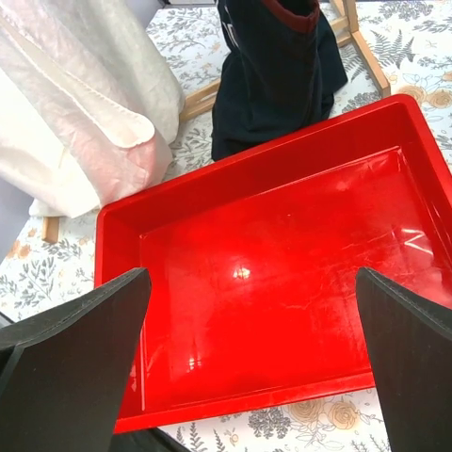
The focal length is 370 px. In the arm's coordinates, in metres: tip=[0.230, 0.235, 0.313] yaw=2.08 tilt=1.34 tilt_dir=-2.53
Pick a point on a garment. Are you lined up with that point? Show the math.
Garment: pixel (282, 75)
Where the gripper would land if lowered vertically: (358, 360)
Offset right in the image ≈ -0.023 m
Offset up in the image ≈ 0.260 m
Image right, in the arm's axes = (cos(yaw), sin(yaw)) = (cos(2.08), sin(2.08)) = (-0.487, 0.873)
Image up, in the arm's axes = (-sin(yaw), cos(yaw)) = (-0.873, -0.487)
Move = offset right * image right + offset up * image up = -0.023 * (-0.487, 0.873) + 0.260 * (-0.873, -0.487) = (-0.216, -0.147) m
Target = tip + move = (0.230, 0.235) + (-0.216, -0.147) = (0.014, 0.088) m
Length of the move = sqrt((-0.216)^2 + (-0.147)^2) = 0.261 m
Lined up (within 0.02 m)? 0.261 >= 0.02, so no
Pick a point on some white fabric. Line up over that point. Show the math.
White fabric: pixel (69, 98)
Where the gripper would land if lowered vertically: (358, 360)
Offset right in the image ≈ -0.218 m
Offset up in the image ≈ 0.226 m
Image right, in the arm's axes = (cos(yaw), sin(yaw)) = (cos(2.08), sin(2.08)) = (-0.487, 0.873)
Image up, in the arm's axes = (-sin(yaw), cos(yaw)) = (-0.873, -0.487)
Move = offset right * image right + offset up * image up = -0.218 * (-0.487, 0.873) + 0.226 * (-0.873, -0.487) = (-0.091, -0.300) m
Target = tip + move = (0.230, 0.235) + (-0.091, -0.300) = (0.139, -0.065) m
Length of the move = sqrt((-0.091)^2 + (-0.300)^2) = 0.313 m
Already lined up (within 0.02 m)? 0.313 >= 0.02, so no
